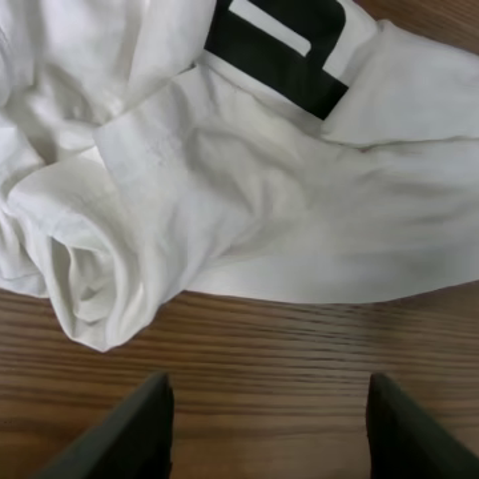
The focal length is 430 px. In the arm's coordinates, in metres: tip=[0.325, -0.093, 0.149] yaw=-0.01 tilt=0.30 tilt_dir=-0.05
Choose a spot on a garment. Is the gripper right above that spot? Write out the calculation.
Garment: pixel (253, 148)
Where the gripper would land: (198, 210)
Offset right in the image ≈ 0.033 m
Offset up in the image ≈ 0.018 m
Image right, in the arm's axes = (cos(yaw), sin(yaw)) = (cos(-0.01), sin(-0.01)) = (1.000, -0.010)
Image up, in the arm's axes = (-sin(yaw), cos(yaw)) = (0.010, 1.000)
Move = offset right × image right + offset up × image up = 0.033 × (1.000, -0.010) + 0.018 × (0.010, 1.000) = (0.033, 0.018) m
Goal = tip + move = (0.325, -0.093) + (0.033, 0.018) = (0.358, -0.075) m
Length of the move = √(0.033² + 0.018²) = 0.038 m
Lined up (within 0.02 m)? 0.038 ≥ 0.02, so no
